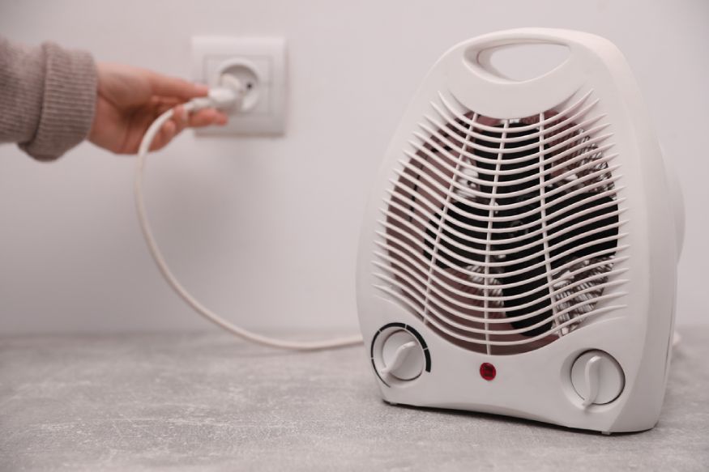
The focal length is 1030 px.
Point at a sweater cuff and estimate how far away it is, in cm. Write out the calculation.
Pixel: (64, 103)
Edges: (51, 159), (75, 51)
Size in pixels = √((75 − 51)² + (159 − 51)²) = 111 px
Physical size ≈ 8.6 cm
Distance from the camera = focal length × physical size / size in pixels = 1030 × 8.6 / 111 = 79.8 cm
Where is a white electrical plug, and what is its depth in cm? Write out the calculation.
Pixel: (222, 95)
Edges: (187, 108), (245, 87)
Size in pixels = √((245 − 187)² + (108 − 87)²) = 62 px
Physical size ≈ 5.2 cm
Distance from the camera = focal length × physical size / size in pixels = 1030 × 5.2 / 62 = 86.4 cm
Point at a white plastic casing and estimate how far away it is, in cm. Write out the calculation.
Pixel: (636, 249)
Edges: (542, 29), (548, 421)
Size in pixels = √((548 − 542)² + (421 − 29)²) = 392 px
Physical size ≈ 24.2 cm
Distance from the camera = focal length × physical size / size in pixels = 1030 × 24.2 / 392 = 63.6 cm
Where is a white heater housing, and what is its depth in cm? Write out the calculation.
Pixel: (523, 243)
Edges: (523, 29), (526, 418)
Size in pixels = √((526 − 523)² + (418 − 29)²) = 389 px
Physical size ≈ 24.5 cm
Distance from the camera = focal length × physical size / size in pixels = 1030 × 24.5 / 389 = 64.9 cm
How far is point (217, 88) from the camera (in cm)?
86.7
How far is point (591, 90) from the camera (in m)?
0.626
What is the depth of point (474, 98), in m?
0.658
